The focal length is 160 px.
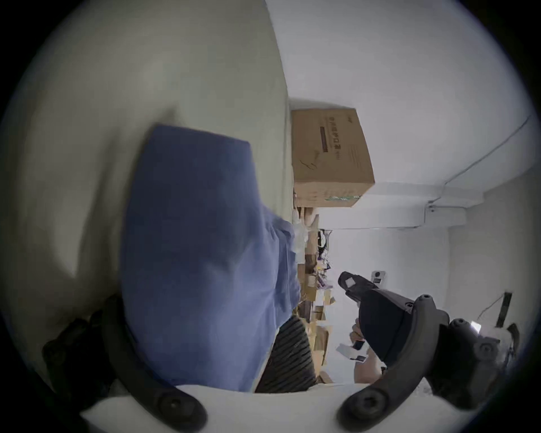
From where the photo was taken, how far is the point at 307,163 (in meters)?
0.88

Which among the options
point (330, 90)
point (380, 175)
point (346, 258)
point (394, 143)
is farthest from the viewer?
point (346, 258)

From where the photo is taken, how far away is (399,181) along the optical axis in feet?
5.99

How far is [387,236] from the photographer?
104.57 inches

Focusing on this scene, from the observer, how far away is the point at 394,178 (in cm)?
178.3

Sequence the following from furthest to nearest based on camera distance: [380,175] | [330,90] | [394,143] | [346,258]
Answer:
[346,258]
[380,175]
[394,143]
[330,90]

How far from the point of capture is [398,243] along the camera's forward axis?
2.58 meters

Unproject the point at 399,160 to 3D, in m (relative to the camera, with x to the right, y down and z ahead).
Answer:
(1.455, -0.640, 1.363)

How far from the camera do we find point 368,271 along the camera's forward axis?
2619 mm

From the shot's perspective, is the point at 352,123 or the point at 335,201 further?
the point at 335,201

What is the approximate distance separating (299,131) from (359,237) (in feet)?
8.45

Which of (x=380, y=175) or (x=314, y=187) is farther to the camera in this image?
(x=380, y=175)

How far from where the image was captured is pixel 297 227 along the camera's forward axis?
2.632 feet

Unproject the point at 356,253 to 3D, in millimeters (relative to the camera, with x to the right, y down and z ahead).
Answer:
(1629, 700, 2740)

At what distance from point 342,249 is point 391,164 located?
180.7 cm

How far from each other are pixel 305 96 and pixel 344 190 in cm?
68.3

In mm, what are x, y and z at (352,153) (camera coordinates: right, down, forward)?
(496, -385, 842)

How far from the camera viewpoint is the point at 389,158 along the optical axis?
53.86 inches

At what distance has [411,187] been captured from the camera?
6.020ft

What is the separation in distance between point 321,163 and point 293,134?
27.5 cm

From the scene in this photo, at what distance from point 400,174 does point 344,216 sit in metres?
1.34

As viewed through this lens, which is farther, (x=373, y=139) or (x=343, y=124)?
(x=373, y=139)

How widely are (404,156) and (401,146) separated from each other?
230 millimetres
